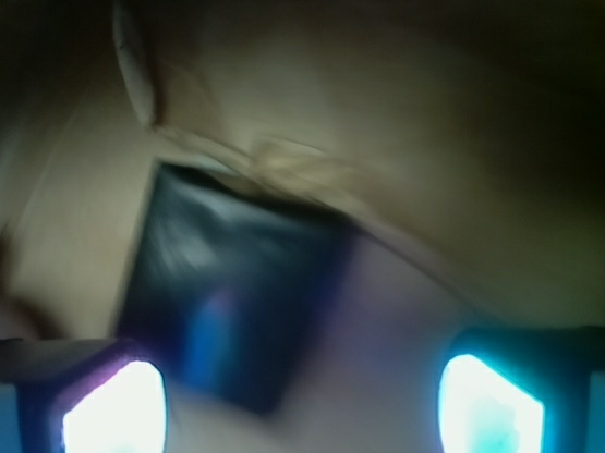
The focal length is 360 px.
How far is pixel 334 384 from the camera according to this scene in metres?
0.092

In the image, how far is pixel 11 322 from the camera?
99mm

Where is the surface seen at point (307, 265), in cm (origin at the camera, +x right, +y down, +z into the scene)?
(0.1, 1.0, 9.5)

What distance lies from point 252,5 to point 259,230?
0.204 ft

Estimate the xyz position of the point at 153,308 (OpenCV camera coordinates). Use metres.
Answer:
(-0.041, 0.023, 0.097)

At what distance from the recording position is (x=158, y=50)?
0.099 metres

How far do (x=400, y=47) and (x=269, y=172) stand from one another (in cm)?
4.8

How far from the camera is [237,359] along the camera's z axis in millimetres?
94

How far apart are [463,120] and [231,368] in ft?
0.293

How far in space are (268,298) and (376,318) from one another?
29 millimetres

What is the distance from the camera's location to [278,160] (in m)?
0.096

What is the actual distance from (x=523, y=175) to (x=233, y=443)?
0.340 feet

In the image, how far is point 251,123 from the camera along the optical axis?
3.83 inches

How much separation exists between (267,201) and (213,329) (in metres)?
0.037

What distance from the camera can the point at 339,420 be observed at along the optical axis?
9.2 cm

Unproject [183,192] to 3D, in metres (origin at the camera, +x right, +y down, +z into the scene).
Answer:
(-0.033, -0.010, 0.098)

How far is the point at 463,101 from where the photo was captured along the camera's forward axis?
0.094m

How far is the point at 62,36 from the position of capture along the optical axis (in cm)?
10.0
